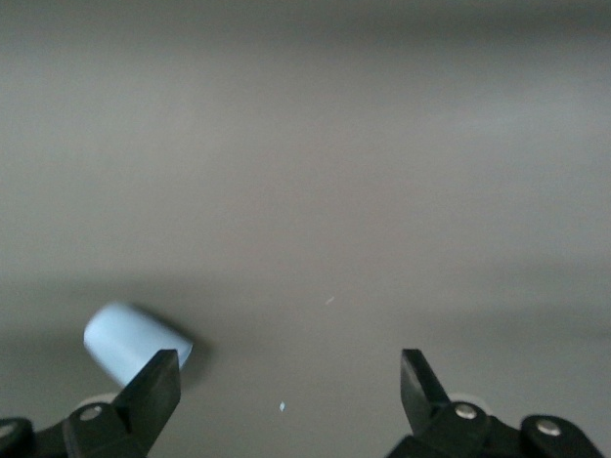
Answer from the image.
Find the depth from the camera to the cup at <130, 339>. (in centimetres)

The cup at <130, 339> sits about 43.3 cm away.

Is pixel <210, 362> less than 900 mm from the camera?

Yep

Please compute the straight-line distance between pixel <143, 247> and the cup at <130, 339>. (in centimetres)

Looks like 10.7 cm.

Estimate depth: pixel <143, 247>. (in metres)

It's roughly 0.454 m from the lens.

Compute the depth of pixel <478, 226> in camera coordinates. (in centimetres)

Maybe 43.6 cm.

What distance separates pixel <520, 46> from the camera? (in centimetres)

Around 40.9 cm.

